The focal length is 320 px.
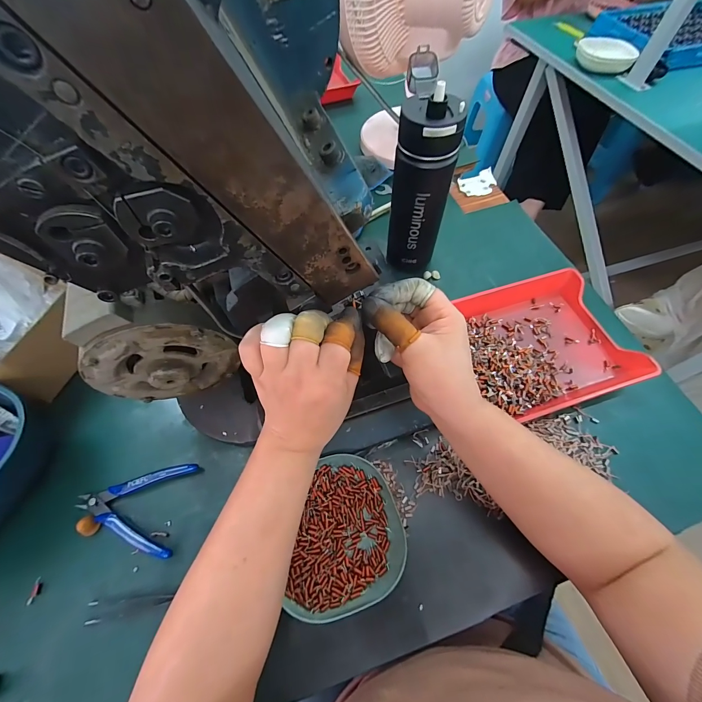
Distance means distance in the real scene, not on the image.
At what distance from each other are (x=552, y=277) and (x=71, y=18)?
518mm

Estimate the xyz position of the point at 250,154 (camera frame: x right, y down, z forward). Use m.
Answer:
(-0.042, -0.082, 0.133)

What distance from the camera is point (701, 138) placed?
29.06 inches

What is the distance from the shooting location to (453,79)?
150.9 cm

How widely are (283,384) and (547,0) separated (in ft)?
5.214

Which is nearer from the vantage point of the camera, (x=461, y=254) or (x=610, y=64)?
(x=461, y=254)

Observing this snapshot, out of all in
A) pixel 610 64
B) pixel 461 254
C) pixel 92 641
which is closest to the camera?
pixel 92 641

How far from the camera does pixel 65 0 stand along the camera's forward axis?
8.6 cm

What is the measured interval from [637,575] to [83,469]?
0.535 metres

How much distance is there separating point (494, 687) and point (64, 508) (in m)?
0.430

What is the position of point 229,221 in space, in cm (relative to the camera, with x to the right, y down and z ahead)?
(-6.0, -6.3, 15.6)

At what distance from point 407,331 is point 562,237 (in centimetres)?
138.3

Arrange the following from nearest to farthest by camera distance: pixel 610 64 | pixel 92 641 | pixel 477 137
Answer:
pixel 92 641 → pixel 610 64 → pixel 477 137

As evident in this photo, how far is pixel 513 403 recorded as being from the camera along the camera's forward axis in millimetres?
367

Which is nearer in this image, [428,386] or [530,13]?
[428,386]

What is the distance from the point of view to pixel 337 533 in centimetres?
32.4

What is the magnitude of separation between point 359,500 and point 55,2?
0.369m

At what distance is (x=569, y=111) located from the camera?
961 millimetres

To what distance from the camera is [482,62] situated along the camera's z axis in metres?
1.423

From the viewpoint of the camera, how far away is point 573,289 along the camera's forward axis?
0.451 meters

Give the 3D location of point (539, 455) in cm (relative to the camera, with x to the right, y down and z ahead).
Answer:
(15.3, 8.5, 25.9)

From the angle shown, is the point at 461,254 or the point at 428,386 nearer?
the point at 428,386

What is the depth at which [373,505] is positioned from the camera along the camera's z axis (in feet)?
1.107
